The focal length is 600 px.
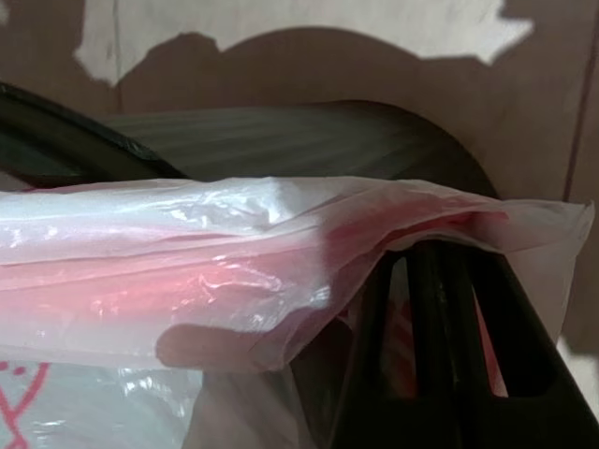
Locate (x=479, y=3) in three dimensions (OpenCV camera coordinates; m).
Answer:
(0.095, -0.117, 0.311)

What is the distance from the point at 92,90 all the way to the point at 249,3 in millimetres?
135

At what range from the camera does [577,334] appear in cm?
33.7

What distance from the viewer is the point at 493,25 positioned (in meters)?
0.31

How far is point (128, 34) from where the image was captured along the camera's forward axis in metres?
0.41

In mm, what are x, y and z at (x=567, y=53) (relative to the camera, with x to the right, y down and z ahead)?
(139, -89, 297)

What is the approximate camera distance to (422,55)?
1.087 ft

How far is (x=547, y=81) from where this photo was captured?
12.03 inches

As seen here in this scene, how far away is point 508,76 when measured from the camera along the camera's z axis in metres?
0.31

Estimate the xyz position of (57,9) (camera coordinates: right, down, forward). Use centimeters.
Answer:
(-15.9, -14.3, 42.9)

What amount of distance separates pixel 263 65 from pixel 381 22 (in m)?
0.08

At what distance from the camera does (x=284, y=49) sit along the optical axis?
1.199 ft

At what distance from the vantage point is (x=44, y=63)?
17.50 inches

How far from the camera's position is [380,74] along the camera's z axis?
34.4 centimetres
